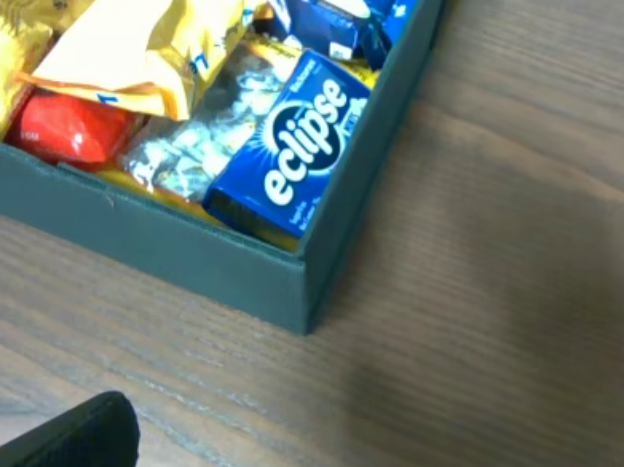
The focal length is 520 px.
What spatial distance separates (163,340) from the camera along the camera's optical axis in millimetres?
216

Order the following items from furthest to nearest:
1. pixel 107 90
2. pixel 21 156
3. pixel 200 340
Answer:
pixel 200 340
pixel 107 90
pixel 21 156

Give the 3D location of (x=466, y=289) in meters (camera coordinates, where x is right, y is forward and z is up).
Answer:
(0.070, 0.226, -0.025)

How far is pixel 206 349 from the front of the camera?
0.215 meters

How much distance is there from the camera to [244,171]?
17.5cm

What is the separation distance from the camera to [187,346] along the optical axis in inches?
8.47

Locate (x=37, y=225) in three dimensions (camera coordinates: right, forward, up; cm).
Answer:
(-11.3, 23.1, 0.3)

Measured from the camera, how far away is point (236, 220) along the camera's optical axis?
17.8cm

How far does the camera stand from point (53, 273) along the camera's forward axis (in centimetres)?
22.9

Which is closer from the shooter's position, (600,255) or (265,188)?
(265,188)

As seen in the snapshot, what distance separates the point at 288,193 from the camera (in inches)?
6.95

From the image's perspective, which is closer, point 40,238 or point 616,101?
point 40,238

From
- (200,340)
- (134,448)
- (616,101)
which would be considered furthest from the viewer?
(616,101)

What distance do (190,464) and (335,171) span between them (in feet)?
0.401

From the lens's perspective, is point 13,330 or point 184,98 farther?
point 13,330

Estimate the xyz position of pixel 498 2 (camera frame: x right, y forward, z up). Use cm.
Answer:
(11.5, 30.7, 14.2)

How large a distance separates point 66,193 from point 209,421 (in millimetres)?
97

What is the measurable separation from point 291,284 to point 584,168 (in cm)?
18.2

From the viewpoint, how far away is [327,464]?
195mm

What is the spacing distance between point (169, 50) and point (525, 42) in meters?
0.211

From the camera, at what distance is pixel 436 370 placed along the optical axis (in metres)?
0.210

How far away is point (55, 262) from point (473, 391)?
0.183 meters
